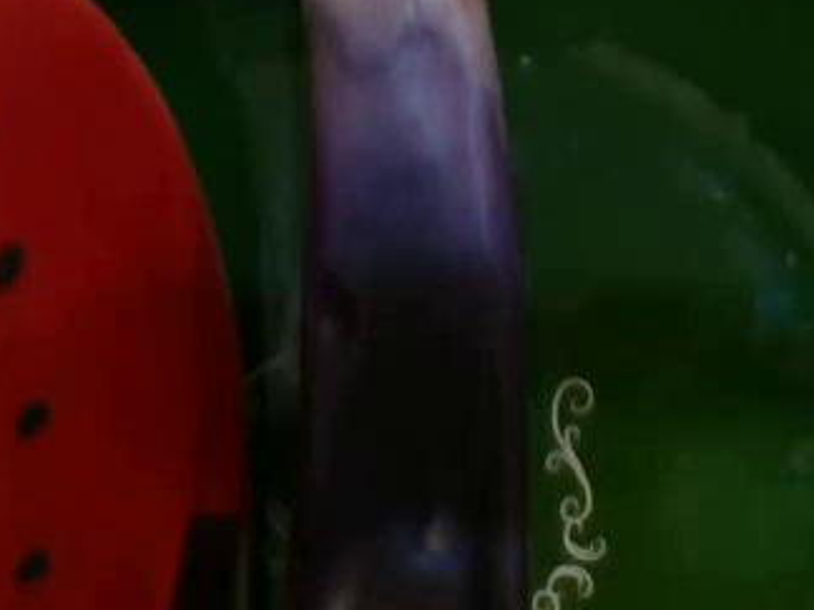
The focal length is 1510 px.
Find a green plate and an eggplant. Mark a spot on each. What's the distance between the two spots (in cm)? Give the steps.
Green plate: pixel (807, 156), depth: about 22.4 cm
Eggplant: pixel (433, 340), depth: about 18.9 cm
Offset in the image plane: about 6.3 cm
Depth offset = 22.4 - 18.9 = 3.5 cm
Distance = sqrt(offset in the image plane^2 + depth offset^2) = sqrt(6.3^2 + 3.5^2) = 7.2 cm
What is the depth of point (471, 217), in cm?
19.0
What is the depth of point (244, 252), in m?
0.239
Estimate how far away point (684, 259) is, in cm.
22.9
